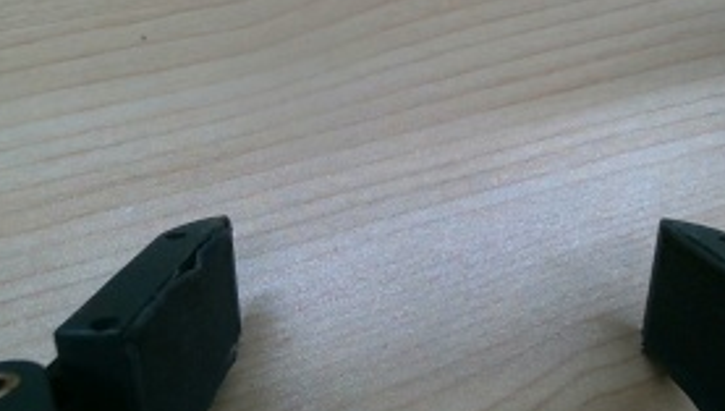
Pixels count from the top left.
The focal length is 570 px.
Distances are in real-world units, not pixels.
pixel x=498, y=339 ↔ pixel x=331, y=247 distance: 1.5 inches
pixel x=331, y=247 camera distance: 4.5 inches
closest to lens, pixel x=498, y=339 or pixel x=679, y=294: pixel x=679, y=294
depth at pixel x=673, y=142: 4.9 inches
